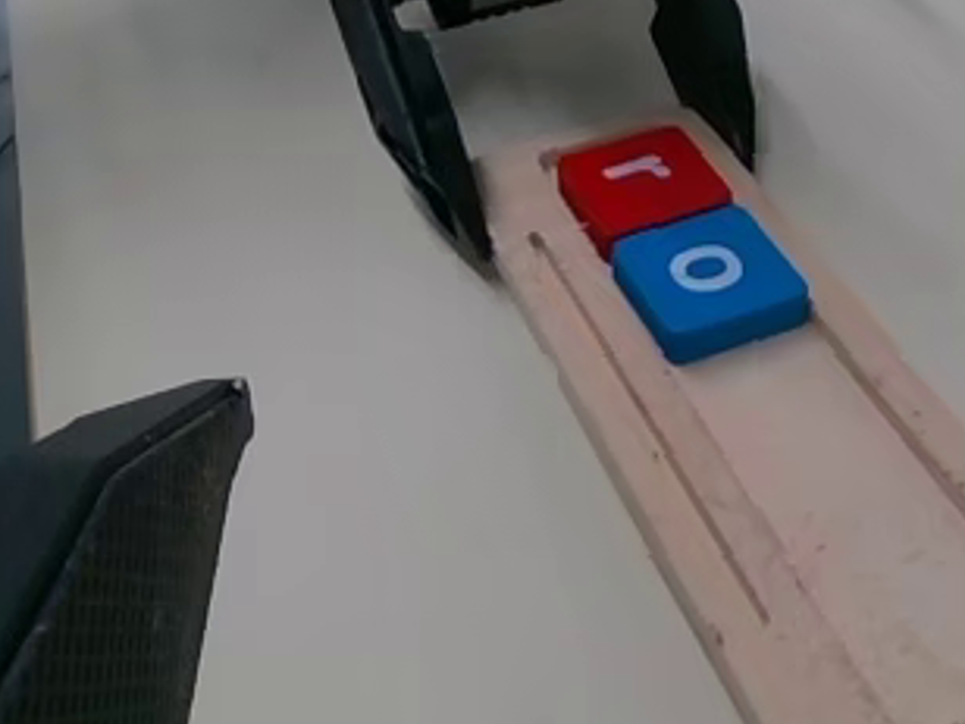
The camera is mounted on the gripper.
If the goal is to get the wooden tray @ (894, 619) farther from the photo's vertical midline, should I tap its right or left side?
Left.
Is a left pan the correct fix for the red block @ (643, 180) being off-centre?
No.
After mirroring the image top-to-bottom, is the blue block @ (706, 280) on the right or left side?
Right.
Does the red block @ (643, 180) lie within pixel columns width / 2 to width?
Yes.
